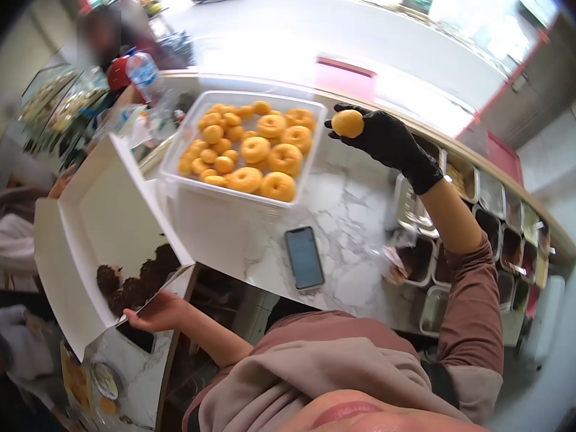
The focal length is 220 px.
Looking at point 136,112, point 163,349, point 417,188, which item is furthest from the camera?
point 136,112

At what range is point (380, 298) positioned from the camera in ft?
1.640

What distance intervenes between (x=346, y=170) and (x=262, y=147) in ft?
0.804

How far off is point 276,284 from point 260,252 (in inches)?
3.47

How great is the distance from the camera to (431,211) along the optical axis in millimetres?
298

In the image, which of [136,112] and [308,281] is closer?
[308,281]

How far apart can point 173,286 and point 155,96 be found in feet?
2.177

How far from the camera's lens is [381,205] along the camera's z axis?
0.566 meters

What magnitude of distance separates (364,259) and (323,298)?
143 millimetres

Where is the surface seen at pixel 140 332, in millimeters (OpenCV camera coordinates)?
(-418, 321, 457)

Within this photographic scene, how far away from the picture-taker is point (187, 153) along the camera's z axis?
52.7cm

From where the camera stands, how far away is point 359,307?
49.8cm

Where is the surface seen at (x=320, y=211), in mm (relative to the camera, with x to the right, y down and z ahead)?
(83, -11, 568)

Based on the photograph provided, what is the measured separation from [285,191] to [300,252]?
0.517 ft

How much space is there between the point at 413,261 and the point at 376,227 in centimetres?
14.3

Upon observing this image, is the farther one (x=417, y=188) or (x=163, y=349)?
(x=163, y=349)

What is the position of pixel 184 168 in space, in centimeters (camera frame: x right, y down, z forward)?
(-26.5, -12.1, 51.6)

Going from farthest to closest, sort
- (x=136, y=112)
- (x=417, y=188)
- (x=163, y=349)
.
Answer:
(x=136, y=112), (x=163, y=349), (x=417, y=188)

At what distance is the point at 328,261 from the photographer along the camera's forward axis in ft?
1.745

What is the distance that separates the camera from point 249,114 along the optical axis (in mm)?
554

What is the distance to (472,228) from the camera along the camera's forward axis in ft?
0.835

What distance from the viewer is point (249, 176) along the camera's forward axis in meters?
0.472
